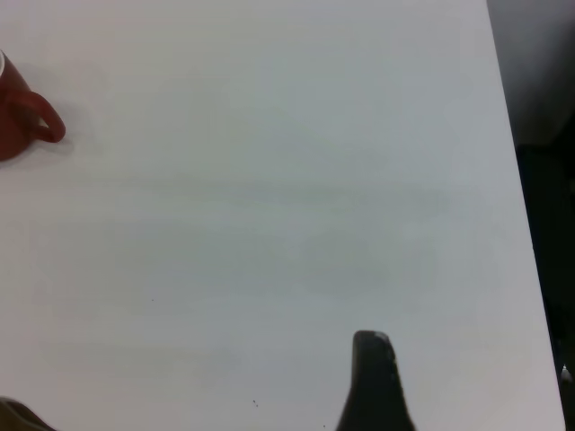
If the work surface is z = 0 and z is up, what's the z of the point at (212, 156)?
0.0 cm.
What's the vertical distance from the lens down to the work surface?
46.5 cm.
